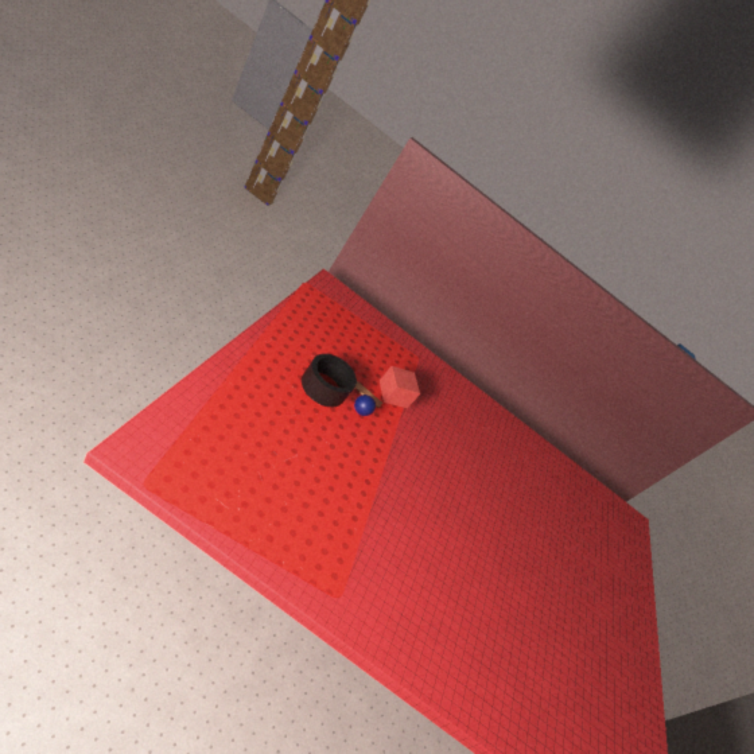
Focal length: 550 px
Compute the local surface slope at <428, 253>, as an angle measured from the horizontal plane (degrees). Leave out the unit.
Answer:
90
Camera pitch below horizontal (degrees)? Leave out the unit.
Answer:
36
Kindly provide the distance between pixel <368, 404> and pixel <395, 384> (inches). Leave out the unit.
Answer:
3.8
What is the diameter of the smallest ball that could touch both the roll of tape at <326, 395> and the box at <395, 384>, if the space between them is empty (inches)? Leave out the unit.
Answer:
3.7
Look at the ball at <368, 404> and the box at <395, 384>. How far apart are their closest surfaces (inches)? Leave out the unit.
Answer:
2.2
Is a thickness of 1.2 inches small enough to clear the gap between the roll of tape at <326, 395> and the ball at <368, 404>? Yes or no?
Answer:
No
